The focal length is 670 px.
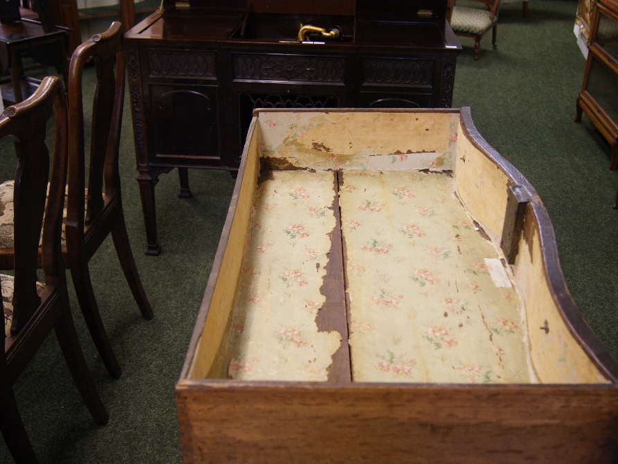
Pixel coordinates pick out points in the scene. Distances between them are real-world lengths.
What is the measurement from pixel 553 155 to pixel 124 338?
2572 millimetres

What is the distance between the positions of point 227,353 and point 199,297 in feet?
4.07

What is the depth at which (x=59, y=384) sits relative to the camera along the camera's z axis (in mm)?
2124

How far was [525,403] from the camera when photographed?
0.93 meters

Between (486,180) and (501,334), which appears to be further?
(486,180)

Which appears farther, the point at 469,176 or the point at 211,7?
the point at 211,7

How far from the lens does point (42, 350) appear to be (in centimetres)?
227

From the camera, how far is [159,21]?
269 centimetres

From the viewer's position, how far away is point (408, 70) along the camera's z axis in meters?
2.48

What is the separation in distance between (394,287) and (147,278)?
1410mm

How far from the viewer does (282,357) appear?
4.30 feet

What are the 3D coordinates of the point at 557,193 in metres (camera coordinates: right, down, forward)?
(1.24, -0.19, 3.30)

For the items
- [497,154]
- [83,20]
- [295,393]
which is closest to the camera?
[295,393]

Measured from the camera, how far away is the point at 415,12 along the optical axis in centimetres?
277

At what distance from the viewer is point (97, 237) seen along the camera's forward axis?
6.88ft

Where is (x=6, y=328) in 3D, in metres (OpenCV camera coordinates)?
(-0.75, 0.24, 1.67)

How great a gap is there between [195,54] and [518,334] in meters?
1.68

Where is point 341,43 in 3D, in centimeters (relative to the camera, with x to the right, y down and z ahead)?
(12, -70, 246)

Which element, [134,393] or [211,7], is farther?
[211,7]

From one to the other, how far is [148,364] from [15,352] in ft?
2.14

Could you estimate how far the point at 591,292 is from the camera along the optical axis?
2.54 m

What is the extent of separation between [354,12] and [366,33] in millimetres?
246

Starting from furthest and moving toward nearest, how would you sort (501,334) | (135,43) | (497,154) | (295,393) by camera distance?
(135,43)
(497,154)
(501,334)
(295,393)
